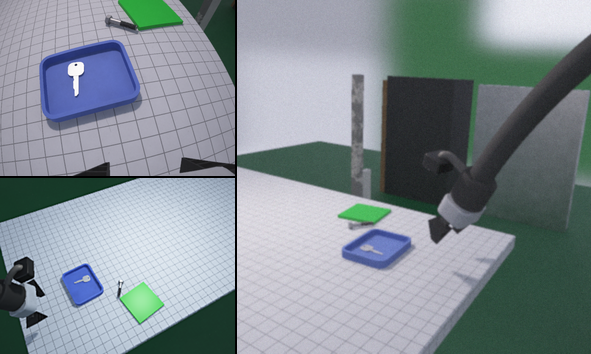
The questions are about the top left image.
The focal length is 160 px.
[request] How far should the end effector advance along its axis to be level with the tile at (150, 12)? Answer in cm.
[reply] 15.2 centimetres.
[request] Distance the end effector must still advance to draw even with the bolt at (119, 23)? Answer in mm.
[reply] 132 millimetres.
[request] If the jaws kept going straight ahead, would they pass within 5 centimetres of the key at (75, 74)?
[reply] No.
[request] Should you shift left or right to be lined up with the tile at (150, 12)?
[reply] Right.
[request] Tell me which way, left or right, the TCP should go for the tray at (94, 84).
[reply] Left.
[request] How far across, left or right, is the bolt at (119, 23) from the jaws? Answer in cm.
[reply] Left: 1.7 centimetres.
